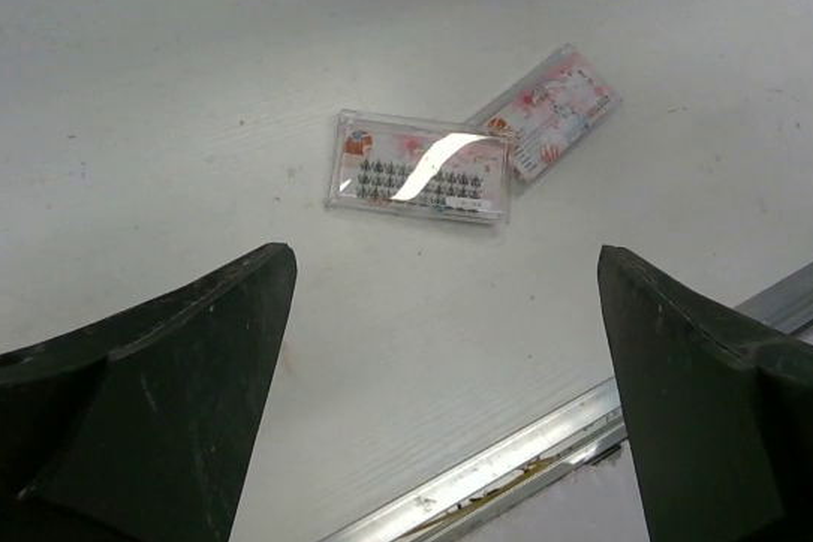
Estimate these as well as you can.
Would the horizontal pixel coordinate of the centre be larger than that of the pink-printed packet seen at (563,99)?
no
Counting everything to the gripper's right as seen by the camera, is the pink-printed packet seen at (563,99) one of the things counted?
yes
